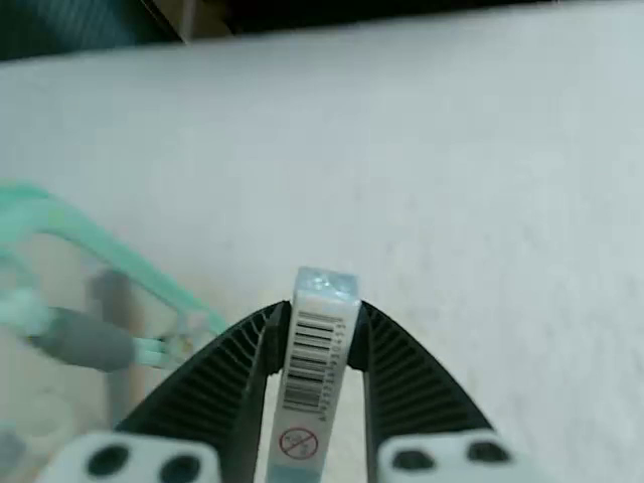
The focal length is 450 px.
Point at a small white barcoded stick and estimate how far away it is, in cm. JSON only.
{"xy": [307, 373], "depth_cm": 13.3}
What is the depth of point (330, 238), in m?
0.362
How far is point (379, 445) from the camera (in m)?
0.082
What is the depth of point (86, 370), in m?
0.352
